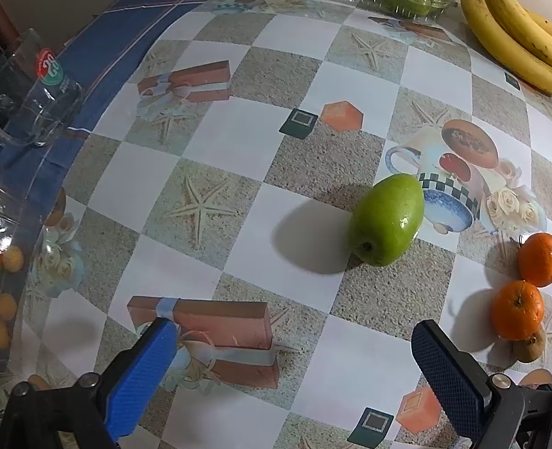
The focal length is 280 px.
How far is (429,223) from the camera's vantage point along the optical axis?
16.0cm

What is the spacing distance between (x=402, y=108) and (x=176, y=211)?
0.592ft

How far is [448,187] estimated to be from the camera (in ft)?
0.540

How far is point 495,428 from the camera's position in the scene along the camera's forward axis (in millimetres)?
39

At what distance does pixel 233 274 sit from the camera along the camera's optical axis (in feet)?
0.534

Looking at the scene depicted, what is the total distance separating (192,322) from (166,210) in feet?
0.250

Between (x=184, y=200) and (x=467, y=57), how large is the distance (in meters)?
0.299

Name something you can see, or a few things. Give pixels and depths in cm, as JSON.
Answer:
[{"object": "green mango", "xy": [386, 226], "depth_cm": 12.8}]

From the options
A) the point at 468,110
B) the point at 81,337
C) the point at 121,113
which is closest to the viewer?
the point at 81,337

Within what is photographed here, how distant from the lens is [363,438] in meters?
0.123

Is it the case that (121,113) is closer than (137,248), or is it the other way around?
(137,248)

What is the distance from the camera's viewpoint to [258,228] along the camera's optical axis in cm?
17.0

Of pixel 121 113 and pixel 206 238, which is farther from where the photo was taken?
pixel 121 113

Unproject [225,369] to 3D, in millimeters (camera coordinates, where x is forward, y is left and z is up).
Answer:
(145, 30, -82)

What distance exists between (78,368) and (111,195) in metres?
0.135

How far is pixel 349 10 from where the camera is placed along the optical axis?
0.773 ft

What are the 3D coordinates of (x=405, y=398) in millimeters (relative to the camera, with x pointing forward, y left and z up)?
(128, -74, -100)

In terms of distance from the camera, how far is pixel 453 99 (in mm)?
186
